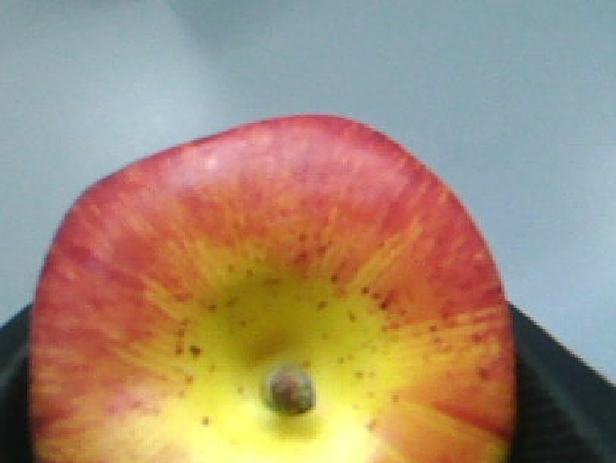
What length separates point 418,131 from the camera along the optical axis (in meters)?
1.35

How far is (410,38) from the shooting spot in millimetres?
1441

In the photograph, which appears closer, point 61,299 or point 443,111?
point 61,299

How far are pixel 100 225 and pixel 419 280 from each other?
4.4 centimetres

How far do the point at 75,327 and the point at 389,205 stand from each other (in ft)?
0.15

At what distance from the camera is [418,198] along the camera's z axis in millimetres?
106

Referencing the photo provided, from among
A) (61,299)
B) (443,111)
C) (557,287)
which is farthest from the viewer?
(443,111)

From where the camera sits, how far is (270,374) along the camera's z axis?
0.337ft

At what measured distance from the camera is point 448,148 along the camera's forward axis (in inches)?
52.41

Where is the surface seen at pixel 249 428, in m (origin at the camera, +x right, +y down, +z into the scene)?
(-0.007, 0.025, 0.098)

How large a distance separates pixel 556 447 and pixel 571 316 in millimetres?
1157

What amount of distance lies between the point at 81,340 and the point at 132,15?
1.54 m

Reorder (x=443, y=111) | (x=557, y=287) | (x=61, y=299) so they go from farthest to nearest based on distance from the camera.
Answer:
(x=443, y=111), (x=557, y=287), (x=61, y=299)

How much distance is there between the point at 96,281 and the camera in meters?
0.10

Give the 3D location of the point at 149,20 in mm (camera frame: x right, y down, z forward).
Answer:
(-330, -440, 1517)

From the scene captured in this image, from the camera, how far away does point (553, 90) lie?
4.473ft

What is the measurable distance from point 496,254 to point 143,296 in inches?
46.95

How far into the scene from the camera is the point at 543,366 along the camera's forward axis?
0.336 feet

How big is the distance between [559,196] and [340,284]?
1.25 metres

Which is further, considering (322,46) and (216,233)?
(322,46)

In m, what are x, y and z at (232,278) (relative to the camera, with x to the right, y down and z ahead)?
(-0.010, 0.006, 0.098)

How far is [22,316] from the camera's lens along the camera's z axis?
108 mm
